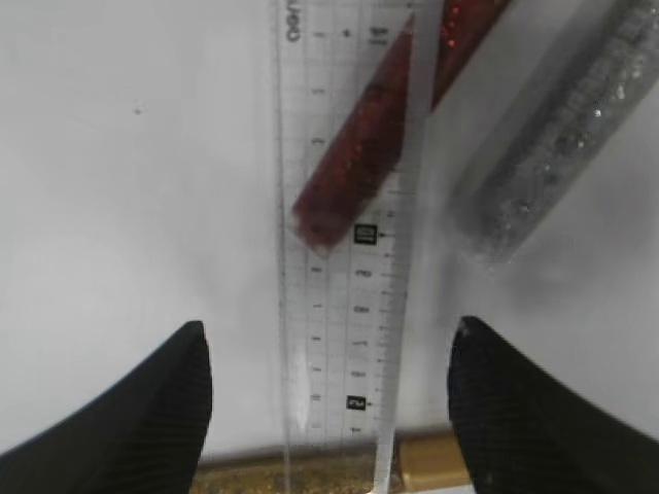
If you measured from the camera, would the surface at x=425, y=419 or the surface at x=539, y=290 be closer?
Going with the surface at x=539, y=290.

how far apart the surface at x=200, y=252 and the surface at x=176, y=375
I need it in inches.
It comes to 1.8 in.

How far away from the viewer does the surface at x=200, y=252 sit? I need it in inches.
It's roughly 5.3 in from the lens.

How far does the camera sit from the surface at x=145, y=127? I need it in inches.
The camera is 4.8 in from the surface at x=145, y=127.

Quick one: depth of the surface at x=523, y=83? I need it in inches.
Roughly 4.1 in from the viewpoint.

